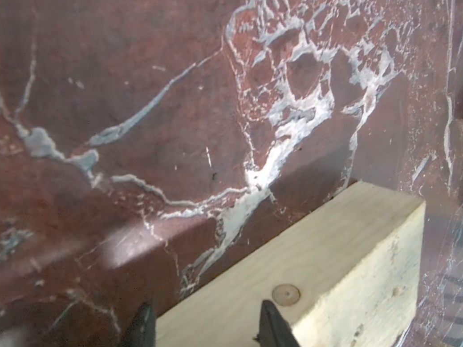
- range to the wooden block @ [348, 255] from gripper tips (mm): 78
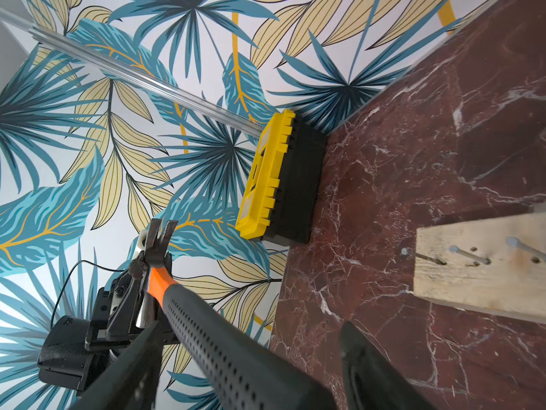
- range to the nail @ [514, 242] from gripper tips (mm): 223
